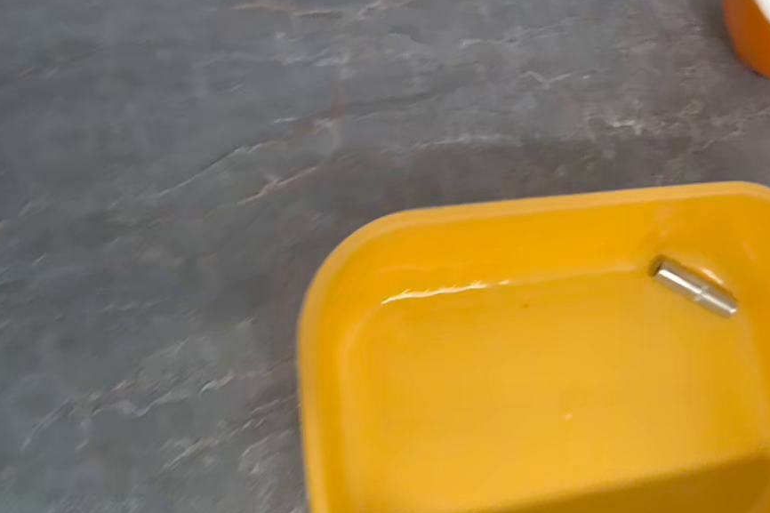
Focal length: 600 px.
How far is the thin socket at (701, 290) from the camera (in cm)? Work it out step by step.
Real span ~ 5.1 cm
Opposite edges: (653, 262), (736, 310)
Apparent span = sqrt((736 - 653)**2 + (310 - 262)**2) = 96 px
Distance from the camera = focal length * real span / apparent span = 600 * 5.1 / 96 = 31.9 cm
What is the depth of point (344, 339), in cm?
28.0
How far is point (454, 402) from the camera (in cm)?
28.6
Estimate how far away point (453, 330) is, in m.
0.29
